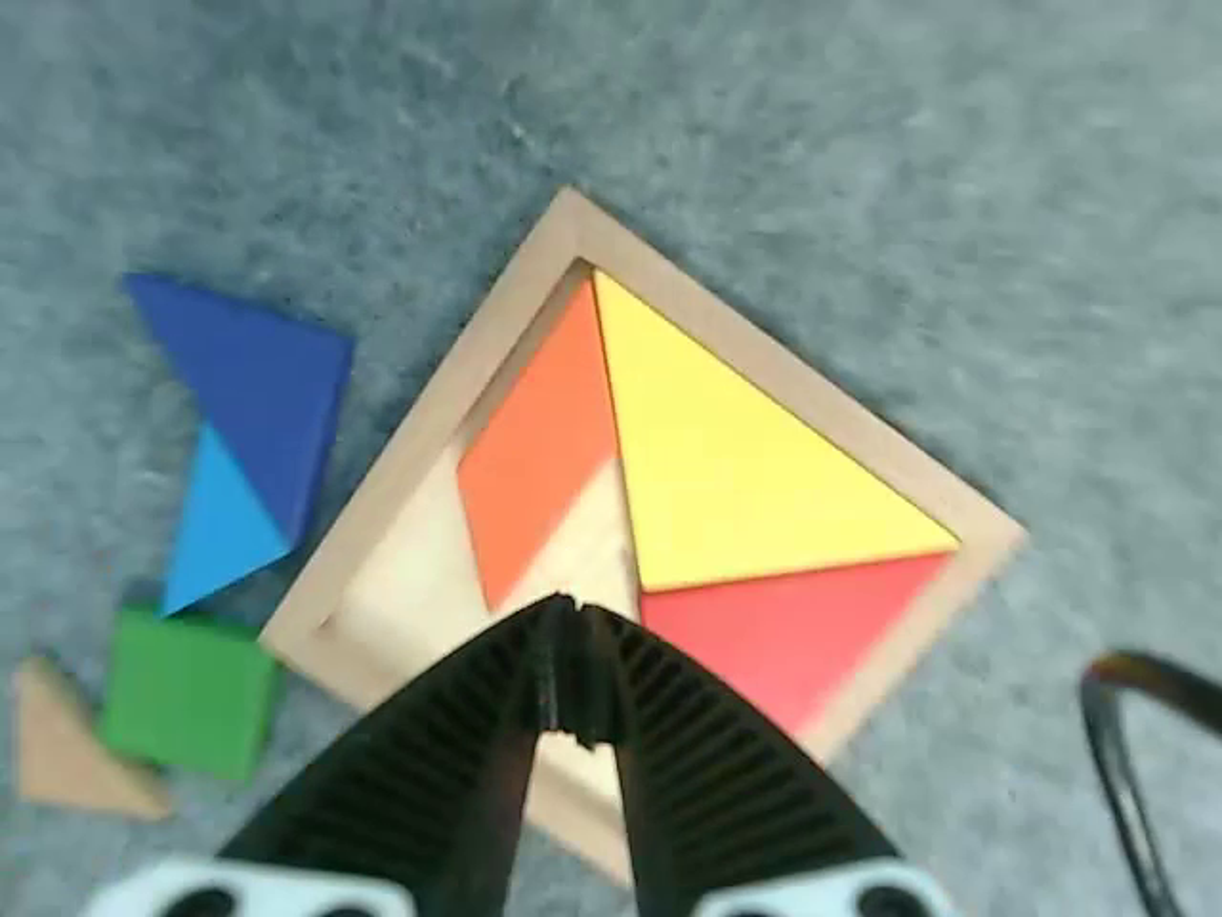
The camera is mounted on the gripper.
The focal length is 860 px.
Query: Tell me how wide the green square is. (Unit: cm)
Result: 3.8
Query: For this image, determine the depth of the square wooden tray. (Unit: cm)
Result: 18.2
